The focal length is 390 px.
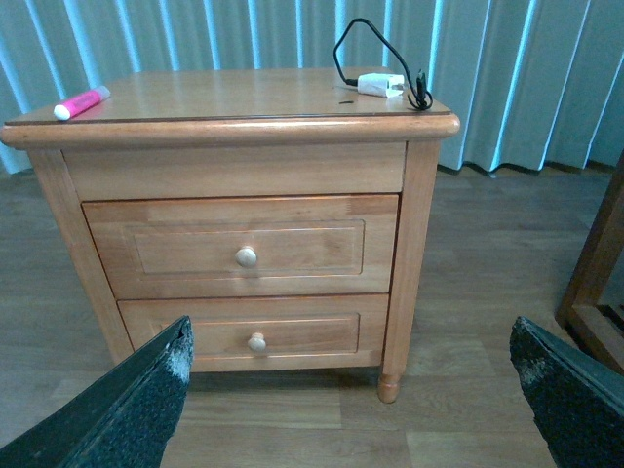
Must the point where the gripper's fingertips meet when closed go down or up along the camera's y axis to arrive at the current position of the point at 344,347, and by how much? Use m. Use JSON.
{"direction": "down", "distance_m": 0.141}

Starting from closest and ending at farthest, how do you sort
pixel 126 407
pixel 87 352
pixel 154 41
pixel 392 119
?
pixel 126 407 < pixel 392 119 < pixel 87 352 < pixel 154 41

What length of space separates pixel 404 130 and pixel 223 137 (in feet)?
0.611

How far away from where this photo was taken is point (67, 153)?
1.354 feet

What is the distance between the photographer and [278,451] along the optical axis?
1.976 feet

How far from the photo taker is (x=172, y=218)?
0.461 metres

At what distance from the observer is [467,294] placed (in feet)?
3.011

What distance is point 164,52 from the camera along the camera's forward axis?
4.193ft

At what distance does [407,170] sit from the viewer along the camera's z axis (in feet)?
1.422

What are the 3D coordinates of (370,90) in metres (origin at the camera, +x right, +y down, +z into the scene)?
(0.072, -0.187, 0.485)

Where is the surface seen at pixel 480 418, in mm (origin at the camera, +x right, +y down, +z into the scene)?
(281, 303, 647)

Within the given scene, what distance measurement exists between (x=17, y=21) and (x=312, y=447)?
1487 millimetres

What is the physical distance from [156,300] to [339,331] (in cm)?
25.9

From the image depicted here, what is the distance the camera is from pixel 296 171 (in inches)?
16.98

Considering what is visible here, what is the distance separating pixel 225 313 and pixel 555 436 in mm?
493

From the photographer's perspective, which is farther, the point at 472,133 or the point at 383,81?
the point at 472,133

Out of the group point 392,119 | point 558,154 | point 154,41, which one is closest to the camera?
point 392,119

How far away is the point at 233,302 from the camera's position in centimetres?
53.0

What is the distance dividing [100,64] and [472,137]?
1.377m

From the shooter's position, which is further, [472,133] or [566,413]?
[472,133]

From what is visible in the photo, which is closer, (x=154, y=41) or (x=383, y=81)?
(x=383, y=81)

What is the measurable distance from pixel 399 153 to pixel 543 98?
4.197 ft

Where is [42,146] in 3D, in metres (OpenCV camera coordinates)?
(-0.280, -0.095, 0.398)

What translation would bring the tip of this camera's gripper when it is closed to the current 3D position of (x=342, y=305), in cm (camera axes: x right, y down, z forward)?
(3.4, 7.0, 43.9)

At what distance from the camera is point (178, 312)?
53.7 cm

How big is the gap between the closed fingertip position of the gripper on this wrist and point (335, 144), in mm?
339

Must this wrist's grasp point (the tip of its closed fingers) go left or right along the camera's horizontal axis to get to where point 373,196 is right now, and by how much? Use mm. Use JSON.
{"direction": "right", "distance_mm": 63}
